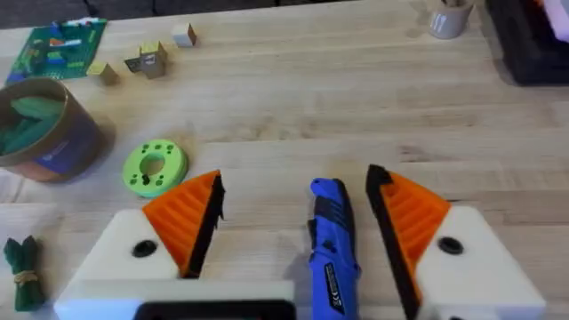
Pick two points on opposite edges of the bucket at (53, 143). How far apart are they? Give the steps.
Physical span: about 14.7 cm
Opposite edges: (51, 79), (51, 180)
Span in pixels = 180 - 79 = 101 px
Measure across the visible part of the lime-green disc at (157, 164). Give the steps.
Physical span: about 9.2 cm
Opposite edges: (126, 183), (183, 150)
Span in pixels = sqrt((183 - 126)^2 + (183 - 150)^2) = 66 px
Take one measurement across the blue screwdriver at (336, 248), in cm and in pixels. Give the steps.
Physical span: about 4.8 cm
Opposite edges: (312, 248), (354, 248)
Span in pixels = 354 - 312 = 42 px
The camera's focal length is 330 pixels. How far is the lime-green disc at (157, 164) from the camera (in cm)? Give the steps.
Distance = focal length * physical span / span in pixels = 330 * 9.2 / 66 = 46.0 cm
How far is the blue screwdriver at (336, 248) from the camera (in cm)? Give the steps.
Distance = focal length * physical span / span in pixels = 330 * 4.8 / 42 = 37.7 cm
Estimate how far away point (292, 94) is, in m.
0.533
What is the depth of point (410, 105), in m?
0.499
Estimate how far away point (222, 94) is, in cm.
54.8
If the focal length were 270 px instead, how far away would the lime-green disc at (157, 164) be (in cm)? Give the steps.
Distance = focal length * physical span / span in pixels = 270 * 9.2 / 66 = 37.6 cm
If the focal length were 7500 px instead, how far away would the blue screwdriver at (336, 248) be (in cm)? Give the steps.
Distance = focal length * physical span / span in pixels = 7500 * 4.8 / 42 = 857.1 cm
